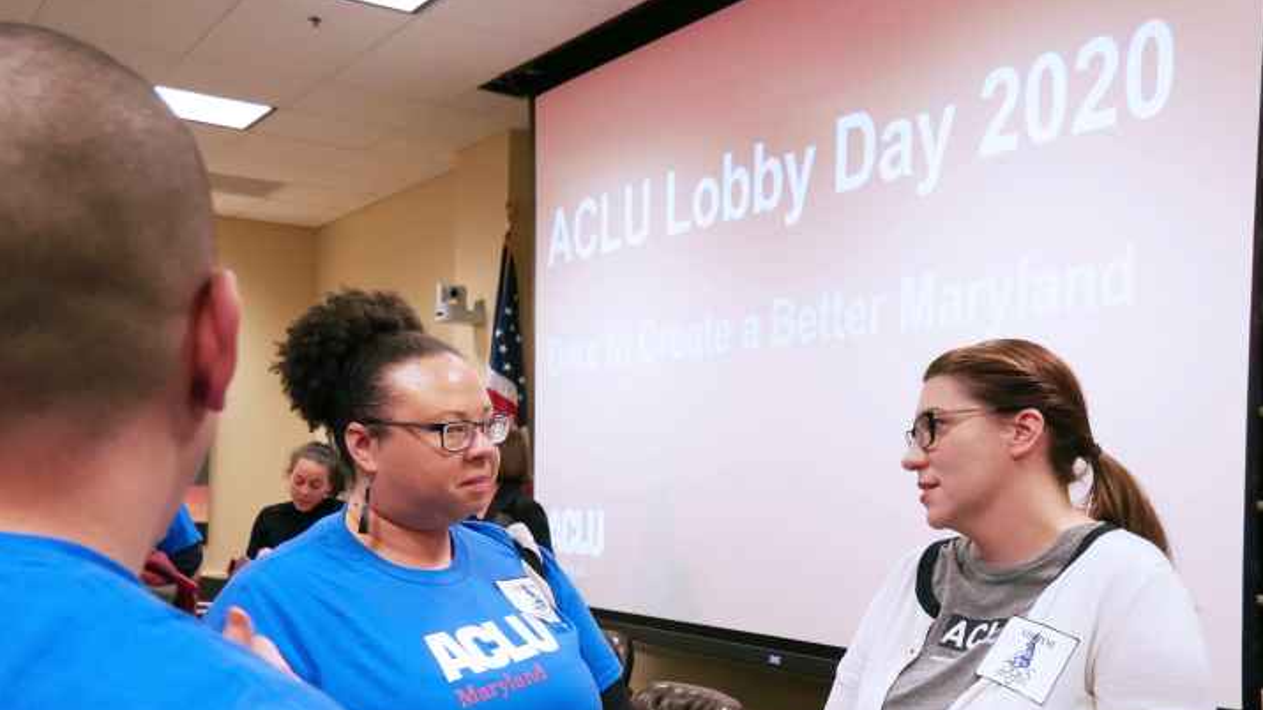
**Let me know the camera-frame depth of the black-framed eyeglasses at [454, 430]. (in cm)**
173

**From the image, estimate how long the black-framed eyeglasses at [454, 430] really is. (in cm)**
16

